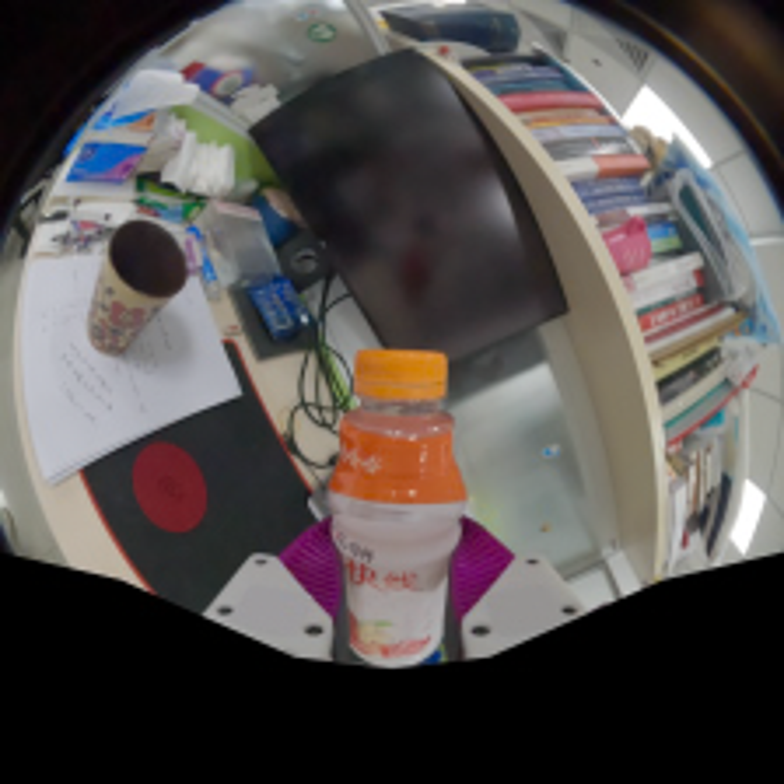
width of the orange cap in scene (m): 0.017
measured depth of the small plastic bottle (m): 0.095
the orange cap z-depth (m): 0.103
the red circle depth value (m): 0.246
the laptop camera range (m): 0.389
